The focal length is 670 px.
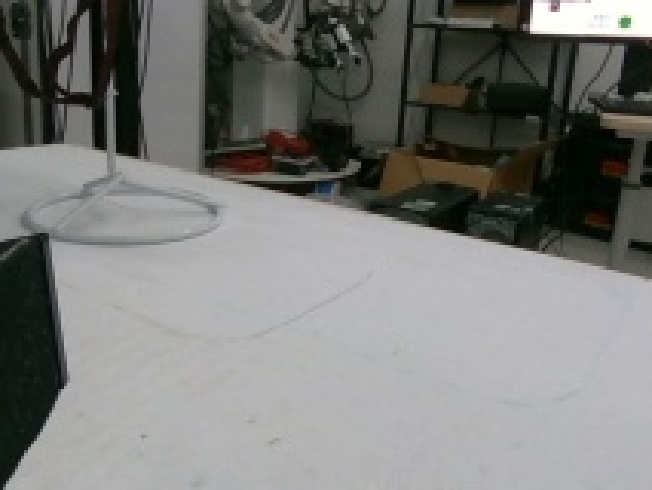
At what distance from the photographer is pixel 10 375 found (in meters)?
0.076

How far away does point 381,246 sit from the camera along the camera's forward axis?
0.444m

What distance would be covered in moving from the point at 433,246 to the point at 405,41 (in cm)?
323.8

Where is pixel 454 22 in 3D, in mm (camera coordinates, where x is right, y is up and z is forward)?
(602, 1042, 3116)

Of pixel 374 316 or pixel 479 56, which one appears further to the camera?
pixel 479 56

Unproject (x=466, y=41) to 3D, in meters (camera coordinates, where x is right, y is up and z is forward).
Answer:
(0.721, 1.045, 3.411)

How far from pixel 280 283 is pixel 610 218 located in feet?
8.802

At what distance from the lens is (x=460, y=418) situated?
25.2 cm

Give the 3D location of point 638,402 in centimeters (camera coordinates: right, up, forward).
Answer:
(12.6, -6.3, 27.2)

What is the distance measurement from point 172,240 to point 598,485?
292 millimetres

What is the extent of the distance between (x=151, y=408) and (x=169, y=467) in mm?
35

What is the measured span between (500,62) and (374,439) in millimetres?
3393

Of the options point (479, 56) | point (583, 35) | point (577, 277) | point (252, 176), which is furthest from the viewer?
point (479, 56)

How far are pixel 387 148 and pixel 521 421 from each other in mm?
3463

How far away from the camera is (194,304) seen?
1.098 feet

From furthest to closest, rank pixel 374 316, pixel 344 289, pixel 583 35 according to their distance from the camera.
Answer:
pixel 583 35 > pixel 344 289 > pixel 374 316

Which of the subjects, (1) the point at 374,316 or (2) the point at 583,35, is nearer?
(1) the point at 374,316

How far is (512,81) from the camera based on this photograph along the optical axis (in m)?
3.340

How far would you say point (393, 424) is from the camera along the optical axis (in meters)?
0.246

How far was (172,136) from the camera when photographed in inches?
95.46

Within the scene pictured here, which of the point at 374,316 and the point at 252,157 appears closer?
the point at 374,316

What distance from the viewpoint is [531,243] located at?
6.367 ft

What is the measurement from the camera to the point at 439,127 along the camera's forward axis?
3.552 metres
